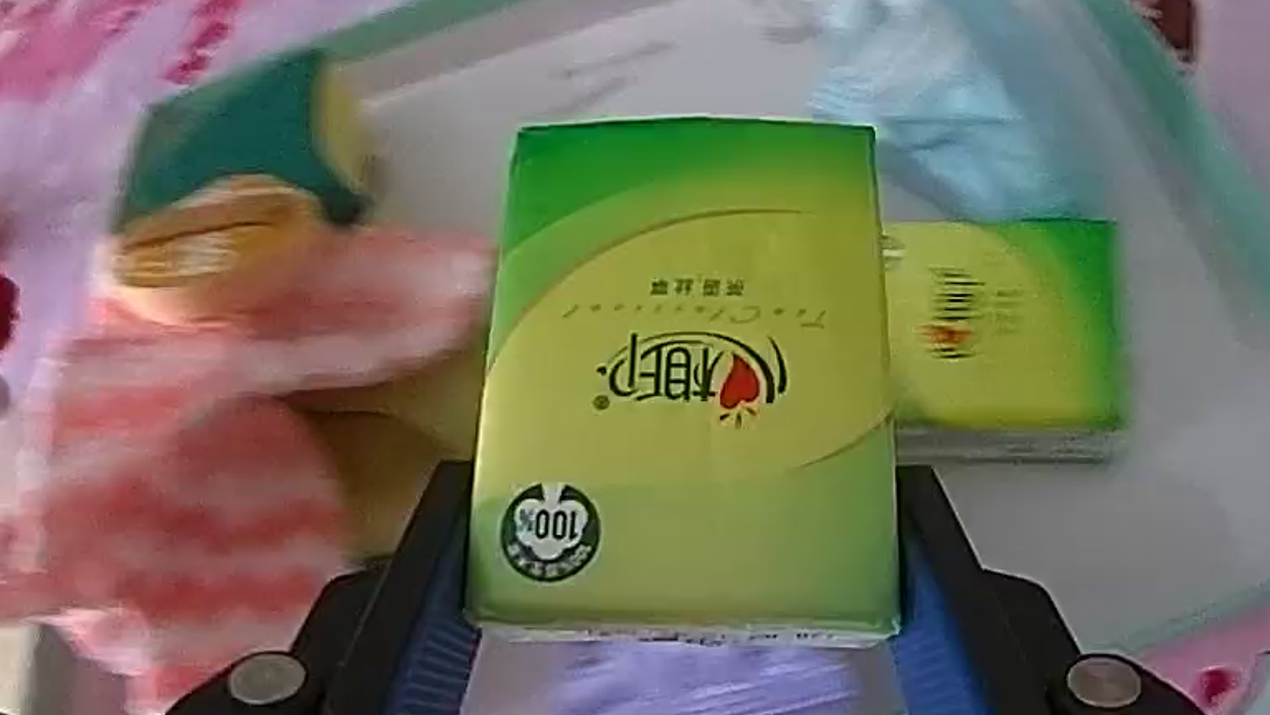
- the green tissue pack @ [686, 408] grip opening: 45 mm
